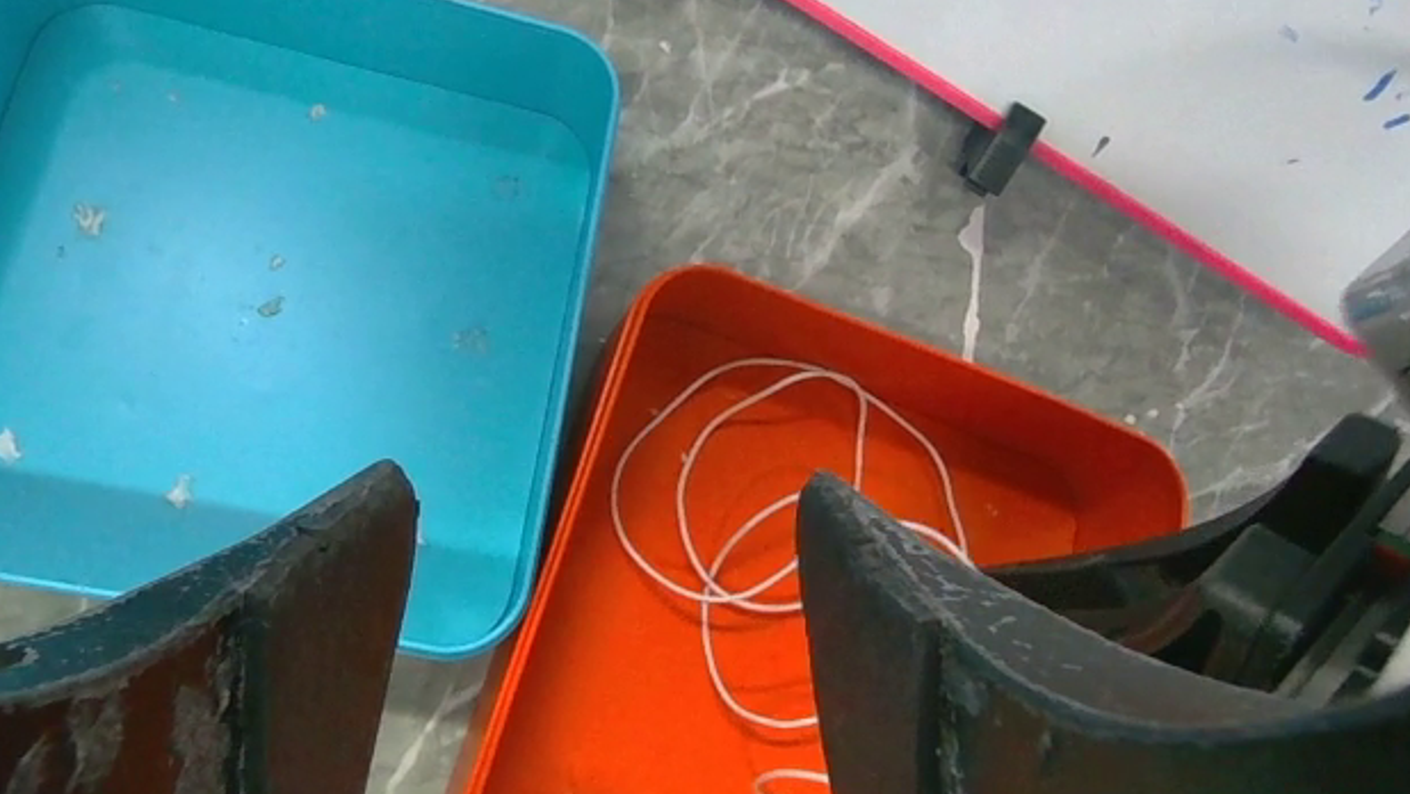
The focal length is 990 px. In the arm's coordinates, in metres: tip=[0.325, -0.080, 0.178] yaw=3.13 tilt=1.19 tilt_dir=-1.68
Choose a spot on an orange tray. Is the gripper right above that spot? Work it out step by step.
Orange tray: pixel (608, 733)
Spot straight below the gripper: (489, 574)
Offset right in the picture ≈ 0.039 m
Offset up in the picture ≈ -0.047 m
Picture right, in the arm's axes = (cos(yaw), sin(yaw)) = (cos(3.13), sin(3.13)) = (-1.000, 0.012)
Picture up, in the arm's axes = (-sin(yaw), cos(yaw)) = (-0.012, -1.000)
Move = offset right × picture right + offset up × picture up = 0.039 × (-1.000, 0.012) + (-0.047) × (-0.012, -1.000) = (-0.038, 0.047) m
Target = tip + move = (0.325, -0.080) + (-0.038, 0.047) = (0.287, -0.033) m
Distance to move = √((-0.038)² + 0.047²) = 0.060 m
Lined up (within 0.02 m)? 0.060 ≥ 0.02, so no
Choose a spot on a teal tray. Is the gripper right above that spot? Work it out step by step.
Teal tray: pixel (199, 277)
Spot straight below the gripper: (489, 574)
Offset right in the picture ≈ -0.096 m
Offset up in the picture ≈ 0.087 m
Picture right, in the arm's axes = (cos(yaw), sin(yaw)) = (cos(3.13), sin(3.13)) = (-1.000, 0.012)
Picture up, in the arm's axes = (-sin(yaw), cos(yaw)) = (-0.012, -1.000)
Move = offset right × picture right + offset up × picture up = -0.096 × (-1.000, 0.012) + 0.087 × (-0.012, -1.000) = (0.095, -0.088) m
Target = tip + move = (0.325, -0.080) + (0.095, -0.088) = (0.420, -0.168) m
Distance to move = √(0.095² + (-0.088)²) = 0.129 m
Lined up (within 0.02 m)? 0.129 ≥ 0.02, so no
